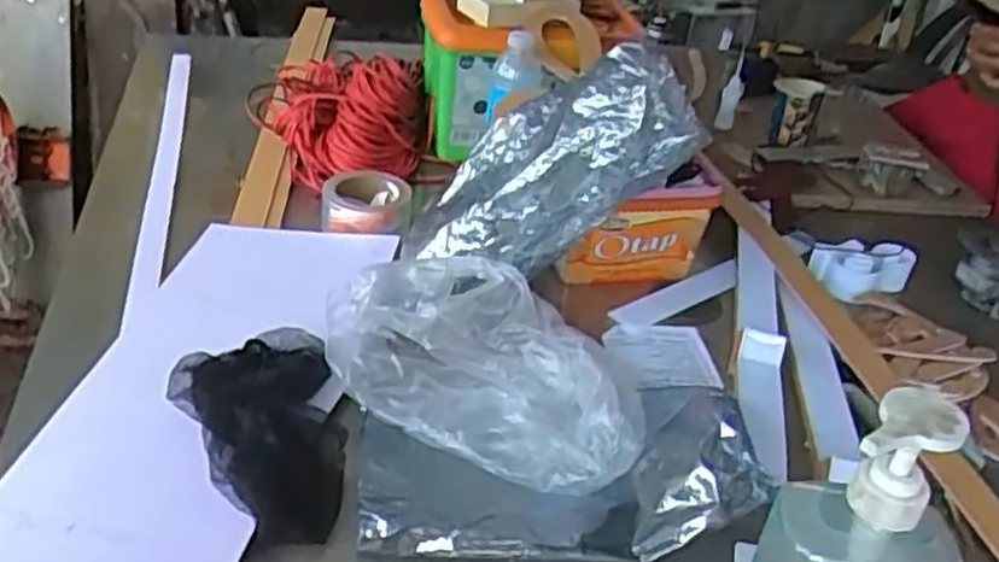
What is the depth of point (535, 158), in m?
0.86
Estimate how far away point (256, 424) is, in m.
0.71
